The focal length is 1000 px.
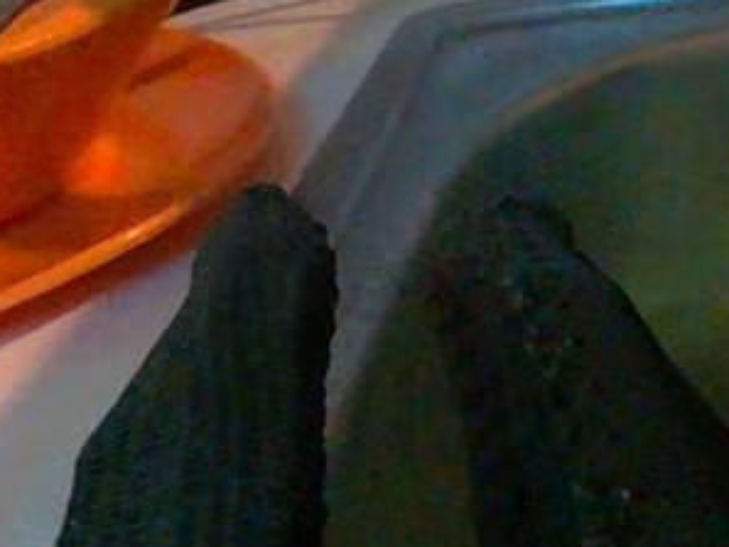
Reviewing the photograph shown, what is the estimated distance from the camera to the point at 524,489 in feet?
0.24

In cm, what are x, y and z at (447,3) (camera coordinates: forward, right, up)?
(34.2, 3.0, 9.7)

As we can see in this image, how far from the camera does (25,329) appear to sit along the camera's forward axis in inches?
8.42

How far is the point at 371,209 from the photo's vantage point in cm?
23.3

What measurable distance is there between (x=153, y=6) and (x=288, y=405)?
0.559 ft

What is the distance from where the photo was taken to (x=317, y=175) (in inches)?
9.99

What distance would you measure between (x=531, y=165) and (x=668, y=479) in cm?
20.4

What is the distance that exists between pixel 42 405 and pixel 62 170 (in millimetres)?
80

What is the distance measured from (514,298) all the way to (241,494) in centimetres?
3.0

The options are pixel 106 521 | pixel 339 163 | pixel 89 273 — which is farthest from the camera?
pixel 339 163

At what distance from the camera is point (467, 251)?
0.305 ft

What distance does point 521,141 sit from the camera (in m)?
0.26

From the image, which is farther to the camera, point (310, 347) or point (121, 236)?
point (121, 236)

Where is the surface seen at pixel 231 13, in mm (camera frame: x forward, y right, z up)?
(393, -55, 108)

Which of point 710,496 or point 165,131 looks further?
point 165,131

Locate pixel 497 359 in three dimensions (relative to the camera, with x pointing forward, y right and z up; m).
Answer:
(0.081, 0.011, -0.007)

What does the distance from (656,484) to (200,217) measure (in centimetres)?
18.6

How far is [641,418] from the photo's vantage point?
7.0 cm

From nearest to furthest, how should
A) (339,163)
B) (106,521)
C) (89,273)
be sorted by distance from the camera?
(106,521) < (89,273) < (339,163)

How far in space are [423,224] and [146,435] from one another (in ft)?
0.54

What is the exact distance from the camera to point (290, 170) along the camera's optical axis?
260mm

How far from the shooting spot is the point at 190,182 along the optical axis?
23.5 cm
